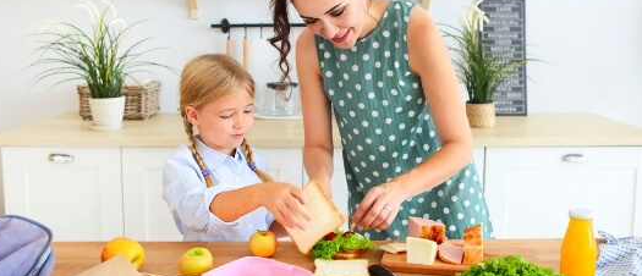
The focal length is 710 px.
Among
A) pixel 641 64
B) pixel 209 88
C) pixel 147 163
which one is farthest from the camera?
pixel 641 64

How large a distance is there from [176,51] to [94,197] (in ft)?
2.64

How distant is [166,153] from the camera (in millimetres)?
2648

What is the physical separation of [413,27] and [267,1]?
158 cm

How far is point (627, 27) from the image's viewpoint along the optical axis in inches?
123

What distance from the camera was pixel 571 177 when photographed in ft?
8.72

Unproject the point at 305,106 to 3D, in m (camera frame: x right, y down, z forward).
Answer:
(-0.04, -0.08, 1.90)

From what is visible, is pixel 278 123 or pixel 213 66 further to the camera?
pixel 278 123

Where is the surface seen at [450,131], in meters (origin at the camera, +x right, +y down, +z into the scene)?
(0.31, -0.02, 1.66)

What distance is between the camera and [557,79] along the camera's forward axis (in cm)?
319

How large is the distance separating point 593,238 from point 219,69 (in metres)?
1.00

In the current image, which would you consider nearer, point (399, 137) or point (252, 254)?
point (252, 254)

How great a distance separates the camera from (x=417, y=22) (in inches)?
67.1

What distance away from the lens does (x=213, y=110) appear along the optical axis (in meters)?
1.81

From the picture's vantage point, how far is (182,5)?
3.16m

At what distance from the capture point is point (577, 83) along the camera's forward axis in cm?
319

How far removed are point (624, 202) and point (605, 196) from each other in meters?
0.08

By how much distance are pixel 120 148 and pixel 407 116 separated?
4.22 feet

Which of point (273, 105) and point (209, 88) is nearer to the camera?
point (209, 88)

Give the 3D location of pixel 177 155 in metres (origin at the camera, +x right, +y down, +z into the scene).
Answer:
(-0.36, 0.04, 1.80)

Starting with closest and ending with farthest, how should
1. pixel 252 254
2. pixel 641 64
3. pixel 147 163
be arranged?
pixel 252 254
pixel 147 163
pixel 641 64

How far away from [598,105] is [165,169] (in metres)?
2.21

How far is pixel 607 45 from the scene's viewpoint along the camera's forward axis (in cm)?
315
